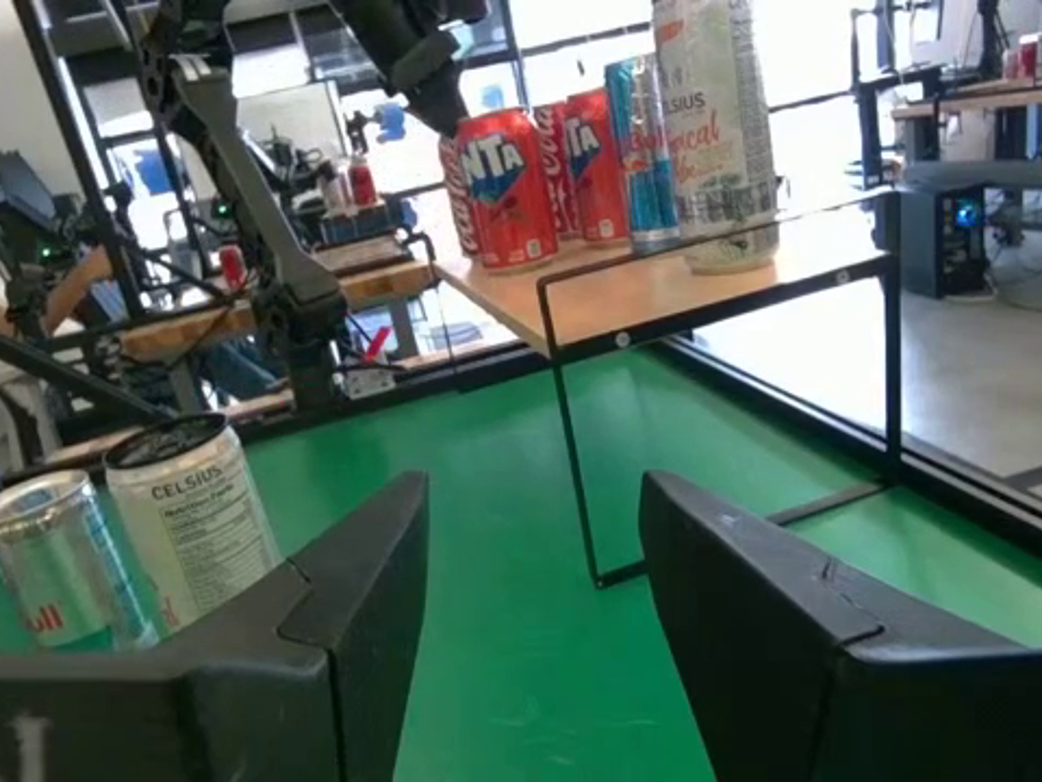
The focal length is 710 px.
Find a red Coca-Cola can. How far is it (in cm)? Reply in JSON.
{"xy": [500, 150], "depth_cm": 53.8}
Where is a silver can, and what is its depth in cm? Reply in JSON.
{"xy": [42, 528], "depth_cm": 38.2}
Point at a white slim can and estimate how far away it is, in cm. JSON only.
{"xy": [708, 107], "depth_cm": 40.1}
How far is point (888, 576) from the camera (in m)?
0.371
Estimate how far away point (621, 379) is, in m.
0.752
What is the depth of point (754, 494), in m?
0.478
